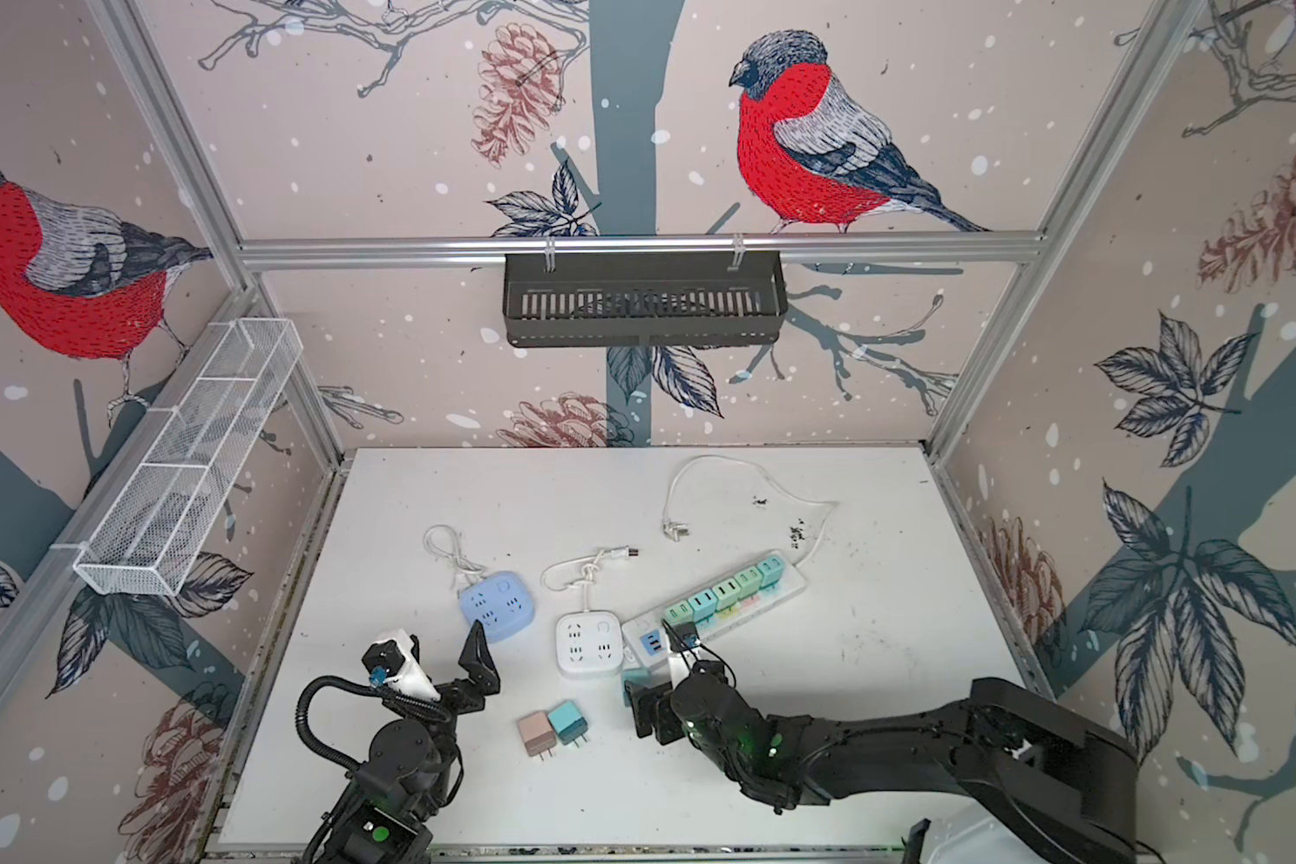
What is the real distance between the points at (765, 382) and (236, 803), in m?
1.053
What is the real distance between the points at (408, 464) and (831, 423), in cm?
82.2
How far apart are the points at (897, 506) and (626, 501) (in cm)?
48.6
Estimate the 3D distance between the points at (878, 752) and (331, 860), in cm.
51.0
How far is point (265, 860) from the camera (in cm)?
80.9
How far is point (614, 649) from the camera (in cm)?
93.8
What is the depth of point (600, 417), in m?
1.227
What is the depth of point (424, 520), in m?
1.137
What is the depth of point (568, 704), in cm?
89.4
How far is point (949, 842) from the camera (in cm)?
59.7
